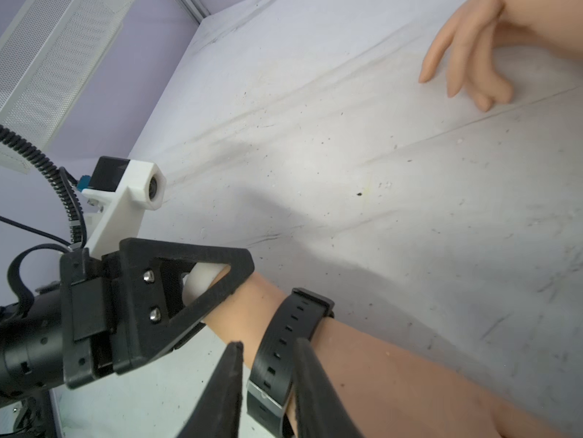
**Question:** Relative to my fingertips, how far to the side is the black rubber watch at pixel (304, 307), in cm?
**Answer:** 2.1 cm right

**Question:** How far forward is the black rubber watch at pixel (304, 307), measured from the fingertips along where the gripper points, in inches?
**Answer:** 1.6 in

